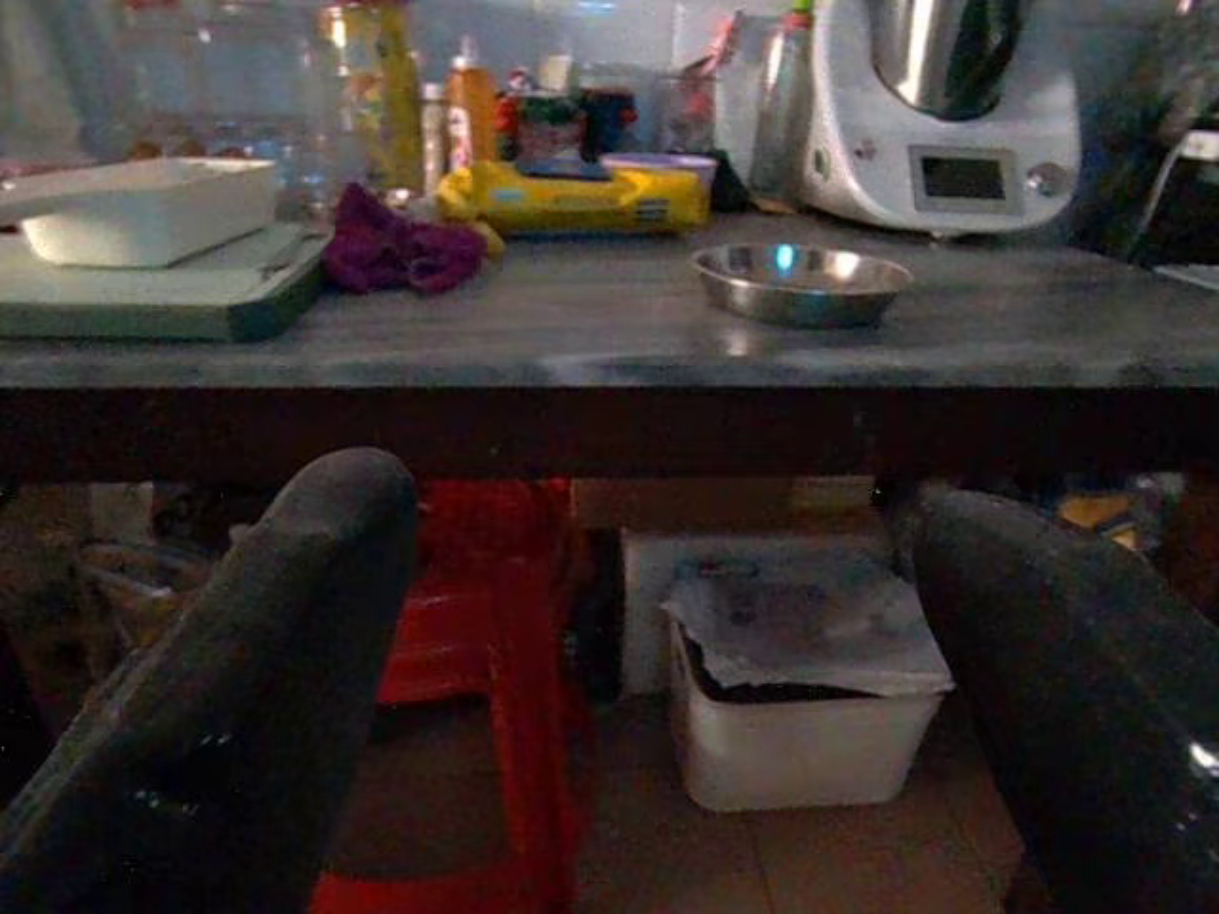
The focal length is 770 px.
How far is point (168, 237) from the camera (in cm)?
50.1
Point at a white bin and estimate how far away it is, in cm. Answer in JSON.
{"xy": [810, 695], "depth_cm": 90.8}
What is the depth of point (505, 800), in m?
0.778
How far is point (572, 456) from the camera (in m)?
0.462
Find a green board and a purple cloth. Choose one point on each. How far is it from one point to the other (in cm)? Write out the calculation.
Green board: at (162, 307), depth ≈ 43.3 cm
Purple cloth: at (397, 254), depth ≈ 57.9 cm
Difference across the image ≈ 11.4 cm
Depth difference = 57.9 − 43.3 = 14.6 cm
Straight-line distance = √(difference across the image² + depth difference²) = √(11.4² + 14.6²) = 18.5 cm
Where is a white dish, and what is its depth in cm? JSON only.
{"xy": [143, 208], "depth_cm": 48.1}
